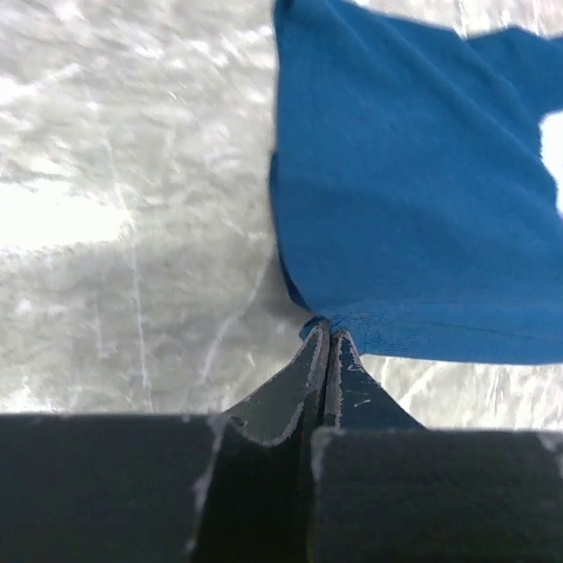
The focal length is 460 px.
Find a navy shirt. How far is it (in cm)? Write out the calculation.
Location: (485, 202)
Edges: (497, 361), (502, 30)
Size in the image = sqrt((502 - 497)^2 + (361 - 30)^2) = 331 px
True size: about 30.2 cm
Depth = focal length * true size / size in the image = 460 * 30.2 / 331 = 42.0 cm
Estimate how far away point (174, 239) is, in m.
0.285
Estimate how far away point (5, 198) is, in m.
0.240
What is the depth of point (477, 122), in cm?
39.3
